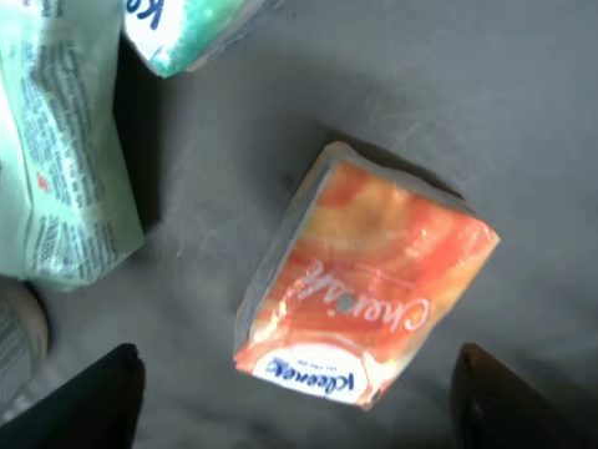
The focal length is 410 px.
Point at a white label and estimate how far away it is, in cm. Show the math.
Position in the image: (319, 369)
Edge pixels: (264, 355), (368, 382)
Apparent size = √((368 - 264)² + (382 - 355)²) = 107 px
Real size ≈ 3.1 cm
Distance = focal length × real size / apparent size = 410 × 3.1 / 107 = 11.9 cm
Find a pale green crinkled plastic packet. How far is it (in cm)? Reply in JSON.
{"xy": [6, 201], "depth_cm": 11.0}
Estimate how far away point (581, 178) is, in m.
0.128
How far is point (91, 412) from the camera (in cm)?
7.2
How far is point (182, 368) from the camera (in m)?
0.166
